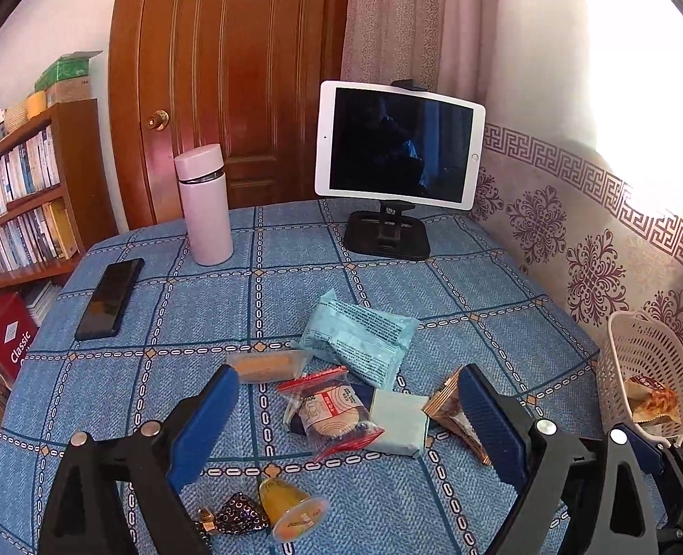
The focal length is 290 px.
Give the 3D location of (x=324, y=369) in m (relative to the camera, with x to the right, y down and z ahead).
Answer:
(-0.016, 0.086, 0.264)

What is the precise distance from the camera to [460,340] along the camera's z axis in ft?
0.977

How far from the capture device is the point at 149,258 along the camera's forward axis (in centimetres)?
39.9

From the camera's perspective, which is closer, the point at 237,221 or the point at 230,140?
the point at 237,221

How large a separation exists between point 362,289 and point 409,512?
0.262m

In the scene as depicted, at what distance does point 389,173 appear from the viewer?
1.268 ft

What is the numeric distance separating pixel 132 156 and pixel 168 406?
94.7cm

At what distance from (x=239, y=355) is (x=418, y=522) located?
210 mm

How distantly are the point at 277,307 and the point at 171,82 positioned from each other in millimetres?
881

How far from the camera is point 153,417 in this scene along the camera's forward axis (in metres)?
0.199

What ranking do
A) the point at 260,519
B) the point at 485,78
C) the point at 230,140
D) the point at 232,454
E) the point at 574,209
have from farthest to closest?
the point at 230,140 > the point at 485,78 > the point at 574,209 > the point at 232,454 > the point at 260,519

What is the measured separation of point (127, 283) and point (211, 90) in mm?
721

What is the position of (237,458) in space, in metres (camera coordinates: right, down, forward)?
(-0.083, 0.141, 0.185)

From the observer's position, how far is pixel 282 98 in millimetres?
786

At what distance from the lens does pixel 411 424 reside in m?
0.205

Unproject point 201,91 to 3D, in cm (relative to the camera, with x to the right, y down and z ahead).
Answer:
(-44.6, -59.8, 70.7)

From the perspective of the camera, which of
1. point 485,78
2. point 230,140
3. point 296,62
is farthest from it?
point 230,140

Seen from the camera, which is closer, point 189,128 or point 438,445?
point 438,445

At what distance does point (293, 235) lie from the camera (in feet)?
1.536

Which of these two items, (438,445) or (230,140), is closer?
(438,445)

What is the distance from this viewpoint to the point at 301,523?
133 mm

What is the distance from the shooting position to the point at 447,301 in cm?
35.5

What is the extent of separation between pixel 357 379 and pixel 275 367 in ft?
0.254
